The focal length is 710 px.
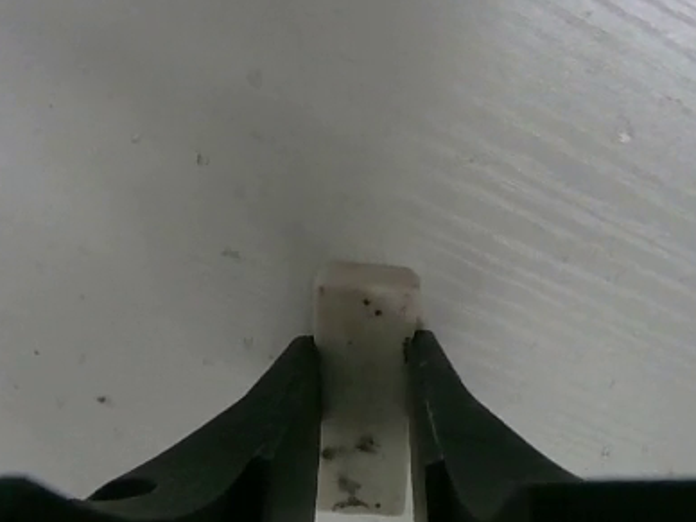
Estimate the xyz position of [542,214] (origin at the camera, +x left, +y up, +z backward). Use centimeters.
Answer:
(-3.9, 0.9, -13.9)

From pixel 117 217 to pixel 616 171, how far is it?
10.0 centimetres

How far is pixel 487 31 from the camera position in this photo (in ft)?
0.418

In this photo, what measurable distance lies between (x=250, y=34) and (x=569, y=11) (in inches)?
2.30

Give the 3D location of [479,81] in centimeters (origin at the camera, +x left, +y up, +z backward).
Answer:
(-2.5, 3.3, -13.1)

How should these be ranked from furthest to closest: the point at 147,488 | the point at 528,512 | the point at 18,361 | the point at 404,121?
the point at 18,361, the point at 404,121, the point at 147,488, the point at 528,512

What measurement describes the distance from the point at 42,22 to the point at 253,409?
0.282ft

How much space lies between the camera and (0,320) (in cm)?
16.0

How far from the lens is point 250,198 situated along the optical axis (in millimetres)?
144

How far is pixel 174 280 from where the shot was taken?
15.2 cm

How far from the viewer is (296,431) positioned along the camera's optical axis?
0.305ft

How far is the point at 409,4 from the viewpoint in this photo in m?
0.127

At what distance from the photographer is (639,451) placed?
0.512ft

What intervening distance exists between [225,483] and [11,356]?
110 millimetres

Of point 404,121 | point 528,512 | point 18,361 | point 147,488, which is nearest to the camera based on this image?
point 528,512

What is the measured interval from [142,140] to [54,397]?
6.6 centimetres

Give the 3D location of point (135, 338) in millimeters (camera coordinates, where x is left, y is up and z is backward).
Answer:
(46, -17, -158)

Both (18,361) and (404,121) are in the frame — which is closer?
(404,121)

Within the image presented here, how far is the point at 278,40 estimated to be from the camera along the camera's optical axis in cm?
13.2

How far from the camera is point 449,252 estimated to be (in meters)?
0.144

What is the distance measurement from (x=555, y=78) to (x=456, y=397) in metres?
0.064

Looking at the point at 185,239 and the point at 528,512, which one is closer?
the point at 528,512
